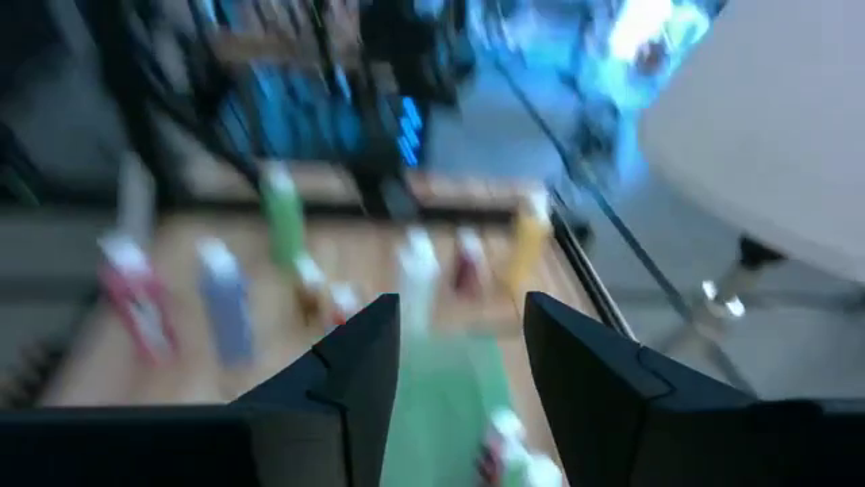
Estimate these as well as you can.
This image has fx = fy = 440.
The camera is 49.7 cm above the table.
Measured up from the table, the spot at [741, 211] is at 37.9 cm.
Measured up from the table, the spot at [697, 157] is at 39.0 cm.
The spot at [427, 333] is 0.0 cm above the table.
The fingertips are 41.6 cm off the table.
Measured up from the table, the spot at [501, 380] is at 0.0 cm.
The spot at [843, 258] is 37.8 cm above the table.
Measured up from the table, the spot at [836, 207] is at 40.0 cm.
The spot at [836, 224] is 39.2 cm above the table.
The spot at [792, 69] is 45.1 cm above the table.
